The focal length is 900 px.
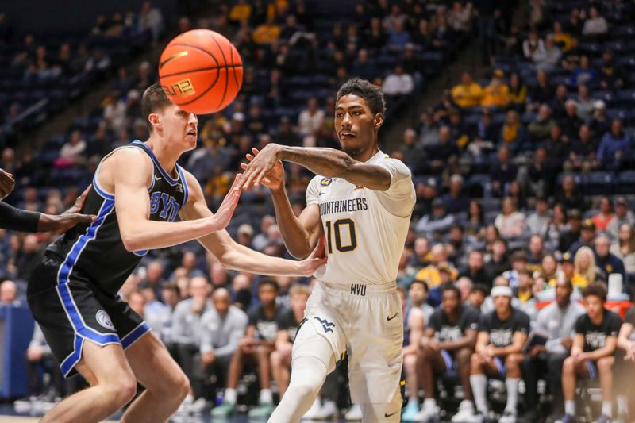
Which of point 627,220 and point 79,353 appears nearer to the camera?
point 79,353

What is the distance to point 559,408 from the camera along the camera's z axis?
877 cm

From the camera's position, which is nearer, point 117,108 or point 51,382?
point 51,382

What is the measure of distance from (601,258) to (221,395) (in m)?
4.67

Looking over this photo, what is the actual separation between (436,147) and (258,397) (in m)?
5.35

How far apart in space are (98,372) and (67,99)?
52.6 ft

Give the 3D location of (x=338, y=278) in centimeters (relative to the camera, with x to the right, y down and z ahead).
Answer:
(12, 38, 503)

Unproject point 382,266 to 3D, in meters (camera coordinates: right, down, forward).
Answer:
(0.37, 0.31, 5.02)

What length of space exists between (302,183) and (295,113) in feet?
9.92

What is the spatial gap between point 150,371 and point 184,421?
4.58 metres

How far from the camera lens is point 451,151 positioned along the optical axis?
1381 cm

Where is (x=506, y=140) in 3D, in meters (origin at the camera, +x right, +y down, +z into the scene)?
(2.88, -1.09, 13.69)

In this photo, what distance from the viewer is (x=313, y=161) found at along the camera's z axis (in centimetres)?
450

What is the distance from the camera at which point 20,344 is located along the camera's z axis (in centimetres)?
1145

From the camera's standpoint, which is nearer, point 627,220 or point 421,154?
point 627,220

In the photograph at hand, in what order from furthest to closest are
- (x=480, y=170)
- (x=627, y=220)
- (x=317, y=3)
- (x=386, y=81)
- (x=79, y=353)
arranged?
(x=317, y=3) > (x=386, y=81) > (x=480, y=170) > (x=627, y=220) > (x=79, y=353)

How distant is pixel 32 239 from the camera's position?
44.5ft

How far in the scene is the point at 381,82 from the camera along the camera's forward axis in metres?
16.0

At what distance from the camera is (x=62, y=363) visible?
15.8 feet

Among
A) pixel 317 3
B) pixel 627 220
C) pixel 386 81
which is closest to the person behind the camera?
pixel 627 220

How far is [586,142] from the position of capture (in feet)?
42.2

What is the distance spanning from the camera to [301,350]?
4.73m

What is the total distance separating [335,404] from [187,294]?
8.98ft
